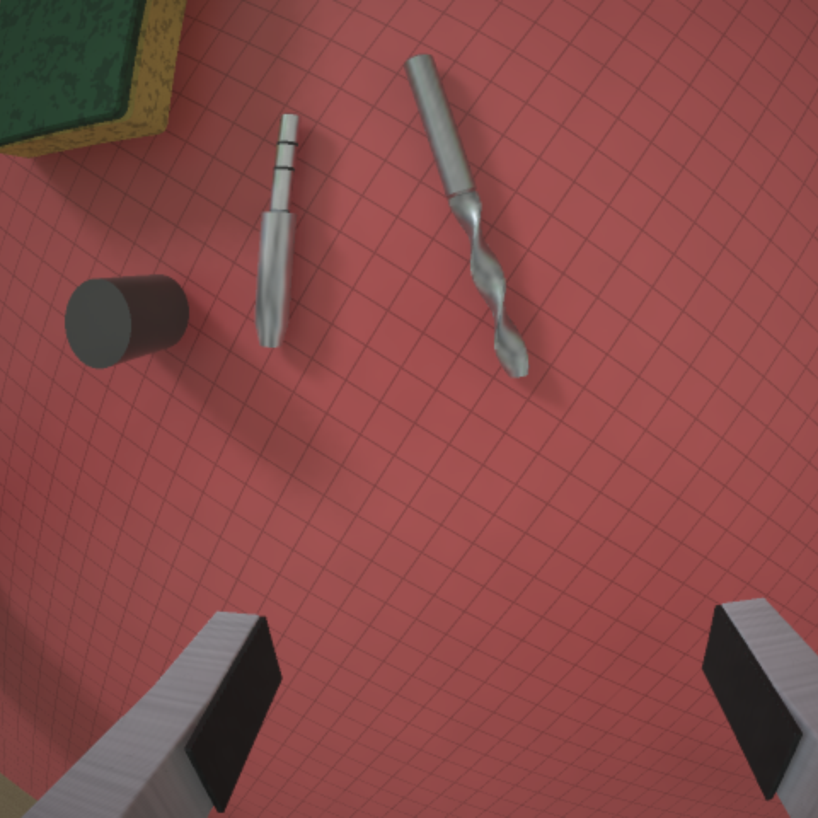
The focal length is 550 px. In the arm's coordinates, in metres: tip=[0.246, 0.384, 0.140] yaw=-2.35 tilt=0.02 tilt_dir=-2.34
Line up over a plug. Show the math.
Plug: pixel (278, 241)
Where the gripper would land: (482, 480)
Offset right in the picture ≈ -0.055 m
Offset up in the picture ≈ 0.075 m
Picture right, in the arm's axes = (cos(yaw), sin(yaw)) = (cos(-2.35), sin(-2.35)) = (-0.703, -0.711)
Picture up, in the arm's axes = (-sin(yaw), cos(yaw)) = (0.711, -0.703)
Move = offset right * picture right + offset up * picture up = -0.055 * (-0.703, -0.711) + 0.075 * (0.711, -0.703) = (0.092, -0.014) m
Goal = tip + move = (0.246, 0.384) + (0.092, -0.014) = (0.338, 0.370) m
Length of the move = sqrt(0.092^2 + (-0.014)^2) = 0.093 m
Lined up before moving (within 0.02 m)? 0.093 >= 0.02, so no
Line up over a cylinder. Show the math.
Cylinder: pixel (125, 317)
Where the gripper would land: (482, 480)
Offset right in the picture ≈ -0.093 m
Offset up in the picture ≈ 0.059 m
Picture right, in the arm's axes = (cos(yaw), sin(yaw)) = (cos(-2.35), sin(-2.35)) = (-0.703, -0.711)
Picture up, in the arm's axes = (-sin(yaw), cos(yaw)) = (0.711, -0.703)
Move = offset right * picture right + offset up * picture up = -0.093 * (-0.703, -0.711) + 0.059 * (0.711, -0.703) = (0.107, 0.025) m
Goal = tip + move = (0.246, 0.384) + (0.107, 0.025) = (0.353, 0.409) m
Length of the move = sqrt(0.107^2 + 0.025^2) = 0.110 m
Lined up before moving (within 0.02 m)? 0.110 >= 0.02, so no
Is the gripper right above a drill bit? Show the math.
Drill bit: pixel (466, 205)
Where the gripper would land: (482, 480)
Offset right in the picture ≈ -0.002 m
Offset up in the picture ≈ 0.082 m
Picture right, in the arm's axes = (cos(yaw), sin(yaw)) = (cos(-2.35), sin(-2.35)) = (-0.703, -0.711)
Picture up, in the arm's axes = (-sin(yaw), cos(yaw)) = (0.711, -0.703)
Move = offset right * picture right + offset up * picture up = -0.002 * (-0.703, -0.711) + 0.082 * (0.711, -0.703) = (0.060, -0.056) m
Goal = tip + move = (0.246, 0.384) + (0.060, -0.056) = (0.306, 0.328) m
Length of the move = sqrt(0.060^2 + (-0.056)^2) = 0.082 m
Lined up (within 0.02 m)? 0.082 >= 0.02, so no
